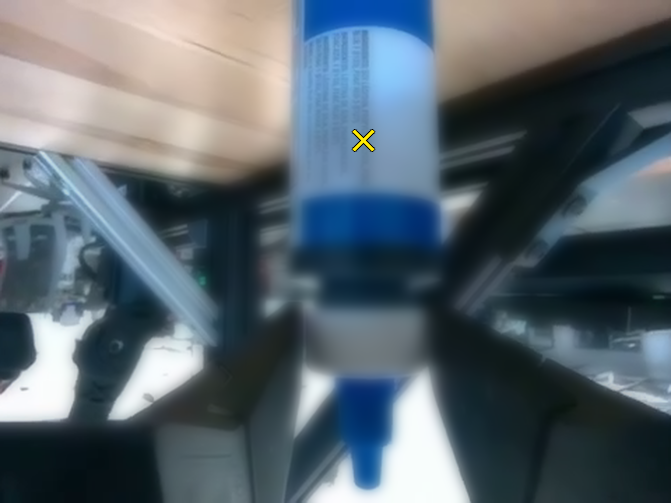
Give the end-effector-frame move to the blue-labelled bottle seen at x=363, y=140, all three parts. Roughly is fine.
4 millimeters to the left, 44 millimeters up and 0 millimeters forward
